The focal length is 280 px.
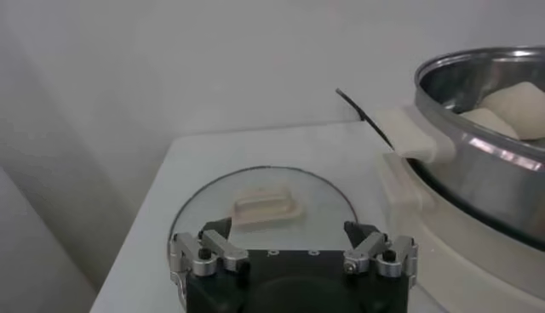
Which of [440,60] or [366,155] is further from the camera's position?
[366,155]

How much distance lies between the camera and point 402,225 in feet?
1.132

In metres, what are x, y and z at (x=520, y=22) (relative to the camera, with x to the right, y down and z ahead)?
(0.506, -0.277, 0.571)

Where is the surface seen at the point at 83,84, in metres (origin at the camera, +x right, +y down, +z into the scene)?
(-0.400, -0.153, 0.581)

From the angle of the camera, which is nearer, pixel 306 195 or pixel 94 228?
pixel 306 195

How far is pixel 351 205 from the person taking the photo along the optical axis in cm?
44.3

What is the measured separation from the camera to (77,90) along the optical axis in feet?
1.923

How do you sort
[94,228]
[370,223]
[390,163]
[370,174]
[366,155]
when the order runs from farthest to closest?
[94,228] → [366,155] → [370,174] → [370,223] → [390,163]

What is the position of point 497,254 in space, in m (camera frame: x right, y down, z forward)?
(0.187, 0.081, 0.231)

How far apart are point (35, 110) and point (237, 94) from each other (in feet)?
1.445

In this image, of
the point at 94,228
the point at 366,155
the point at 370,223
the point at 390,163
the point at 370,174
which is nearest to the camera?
the point at 390,163

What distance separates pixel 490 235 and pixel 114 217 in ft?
2.750

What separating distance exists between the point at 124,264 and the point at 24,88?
466 millimetres

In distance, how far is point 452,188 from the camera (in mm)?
248

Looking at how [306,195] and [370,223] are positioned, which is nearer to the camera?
[370,223]

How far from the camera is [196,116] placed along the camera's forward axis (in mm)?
635

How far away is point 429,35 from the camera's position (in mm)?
572

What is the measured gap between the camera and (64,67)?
0.560 meters

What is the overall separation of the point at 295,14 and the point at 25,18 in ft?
1.632

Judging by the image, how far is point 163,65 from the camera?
57.1 centimetres

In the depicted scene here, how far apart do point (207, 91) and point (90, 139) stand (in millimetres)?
303

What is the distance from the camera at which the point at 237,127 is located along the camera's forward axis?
656mm

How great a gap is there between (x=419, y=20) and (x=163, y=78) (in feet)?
1.749
